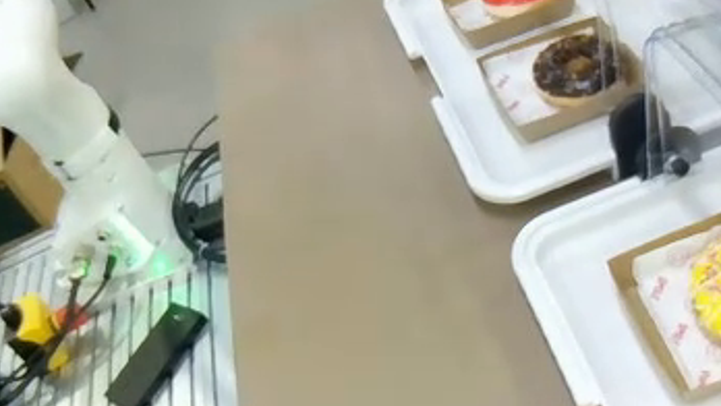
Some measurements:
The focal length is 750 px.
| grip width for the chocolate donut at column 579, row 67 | 8.8 centimeters |
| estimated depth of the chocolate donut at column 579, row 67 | 72.7 centimeters |
